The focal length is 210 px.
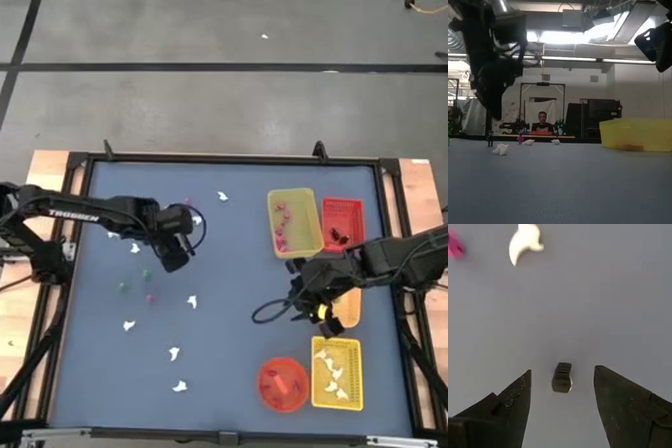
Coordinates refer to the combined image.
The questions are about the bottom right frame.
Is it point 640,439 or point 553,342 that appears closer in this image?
point 640,439

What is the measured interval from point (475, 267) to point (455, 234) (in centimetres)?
3.4

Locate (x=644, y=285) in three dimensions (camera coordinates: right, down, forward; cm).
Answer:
(6.1, -3.7, 16.2)

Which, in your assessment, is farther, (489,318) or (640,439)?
(489,318)

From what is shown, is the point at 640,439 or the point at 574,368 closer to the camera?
the point at 640,439

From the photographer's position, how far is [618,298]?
163mm

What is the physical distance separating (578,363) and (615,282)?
6.6 centimetres

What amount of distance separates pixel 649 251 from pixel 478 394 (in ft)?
0.565

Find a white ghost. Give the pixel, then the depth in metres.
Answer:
[525, 242], 0.161 metres

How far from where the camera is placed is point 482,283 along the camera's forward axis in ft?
0.558

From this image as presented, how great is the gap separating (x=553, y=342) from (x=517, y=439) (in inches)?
3.92

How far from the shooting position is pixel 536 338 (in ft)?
0.549

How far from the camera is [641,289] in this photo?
0.532ft

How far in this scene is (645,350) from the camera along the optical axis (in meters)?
0.162

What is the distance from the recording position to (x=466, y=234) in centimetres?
17.1

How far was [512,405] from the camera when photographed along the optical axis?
0.209 feet

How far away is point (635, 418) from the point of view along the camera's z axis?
7.0 centimetres

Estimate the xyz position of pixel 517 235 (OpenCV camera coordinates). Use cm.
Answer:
(-3.2, -7.6, 16.0)
